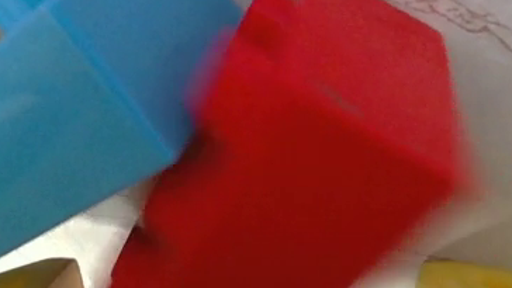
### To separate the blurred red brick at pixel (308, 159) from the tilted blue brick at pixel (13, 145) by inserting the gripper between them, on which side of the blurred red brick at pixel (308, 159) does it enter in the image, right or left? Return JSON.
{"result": "left"}

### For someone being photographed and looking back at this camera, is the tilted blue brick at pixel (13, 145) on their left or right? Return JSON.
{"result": "right"}

